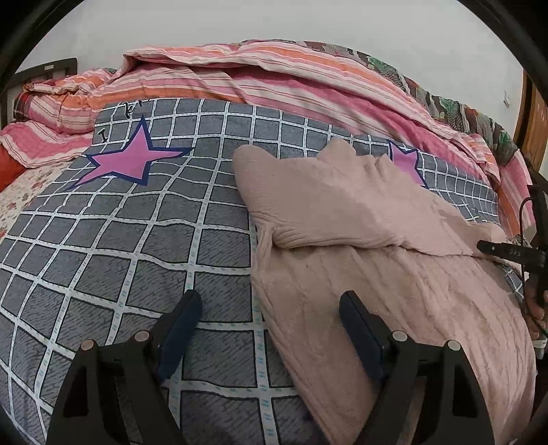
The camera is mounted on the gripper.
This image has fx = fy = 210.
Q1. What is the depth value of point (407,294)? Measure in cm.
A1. 12.3

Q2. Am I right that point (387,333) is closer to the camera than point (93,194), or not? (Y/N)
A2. Y

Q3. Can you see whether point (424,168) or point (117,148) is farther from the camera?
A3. point (424,168)

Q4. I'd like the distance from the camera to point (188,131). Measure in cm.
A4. 27.3

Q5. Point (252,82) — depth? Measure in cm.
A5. 28.9

